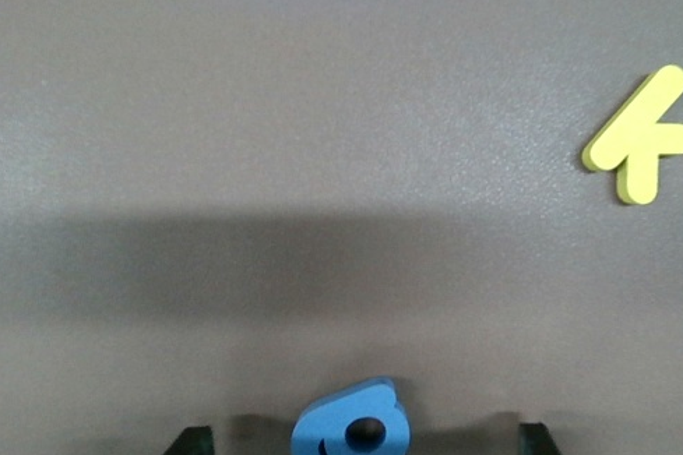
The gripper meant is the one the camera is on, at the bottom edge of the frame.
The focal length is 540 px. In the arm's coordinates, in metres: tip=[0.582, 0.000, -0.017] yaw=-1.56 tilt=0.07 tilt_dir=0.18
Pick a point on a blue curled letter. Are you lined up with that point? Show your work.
Blue curled letter: pixel (323, 452)
Spot straight below the gripper: (367, 436)
Error right in the image ≈ -0.010 m
Error up in the image ≈ 0.003 m
Image right, in the arm's axes = (cos(yaw), sin(yaw)) = (cos(-1.56), sin(-1.56)) = (0.011, -1.000)
Image up, in the arm's axes = (-sin(yaw), cos(yaw)) = (1.000, 0.011)
Move = error right × image right + error up × image up = -0.010 × (0.011, -1.000) + 0.003 × (1.000, 0.011) = (0.003, 0.010) m
New position = tip + move = (0.582, 0.000) + (0.003, 0.010) = (0.585, 0.010) m
Length of the move = √(0.003² + 0.010²) = 0.010 m
Lined up (within 0.02 m)? 0.010 < 0.02, so yes
